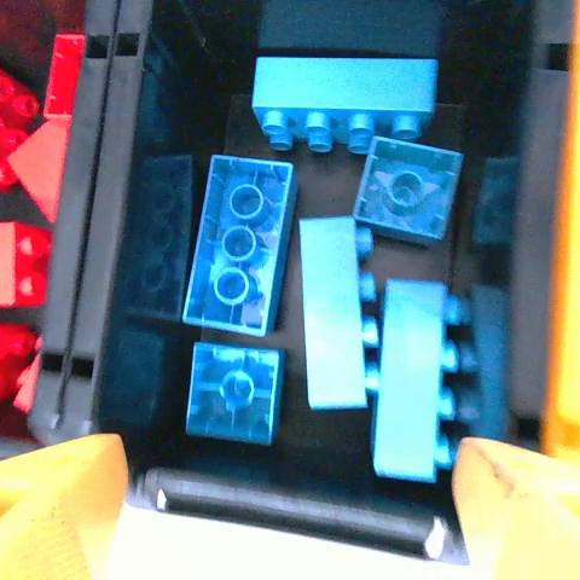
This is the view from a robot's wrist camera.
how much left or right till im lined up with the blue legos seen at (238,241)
left: 0.8 in

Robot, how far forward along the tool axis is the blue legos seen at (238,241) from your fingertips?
roughly 4.0 in

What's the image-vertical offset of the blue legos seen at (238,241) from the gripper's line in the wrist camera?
up: 0.3 in

